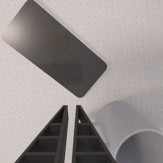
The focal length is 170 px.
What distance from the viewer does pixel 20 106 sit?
0.826 feet

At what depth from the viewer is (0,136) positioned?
25.7cm

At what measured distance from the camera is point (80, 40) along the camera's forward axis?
235 mm

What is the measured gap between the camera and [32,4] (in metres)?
0.217

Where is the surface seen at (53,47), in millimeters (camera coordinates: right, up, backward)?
(-38, 46, -232)

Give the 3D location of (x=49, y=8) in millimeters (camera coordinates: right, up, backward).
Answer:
(-42, 97, -229)

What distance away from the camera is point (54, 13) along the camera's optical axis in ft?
0.758

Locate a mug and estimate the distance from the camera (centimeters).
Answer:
(124, 125), 19.8 centimeters

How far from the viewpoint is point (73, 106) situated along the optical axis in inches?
10.35

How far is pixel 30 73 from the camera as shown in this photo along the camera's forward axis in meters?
0.243

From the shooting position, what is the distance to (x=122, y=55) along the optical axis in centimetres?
25.6
